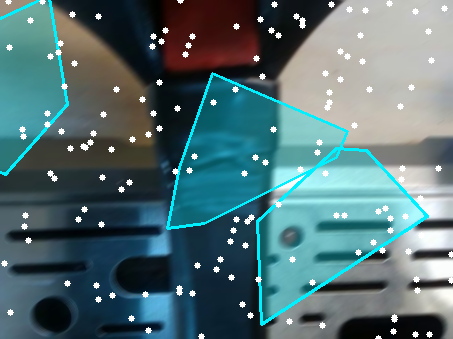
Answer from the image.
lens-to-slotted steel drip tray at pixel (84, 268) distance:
20 cm
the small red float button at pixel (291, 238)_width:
1 cm
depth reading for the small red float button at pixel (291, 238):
21 cm
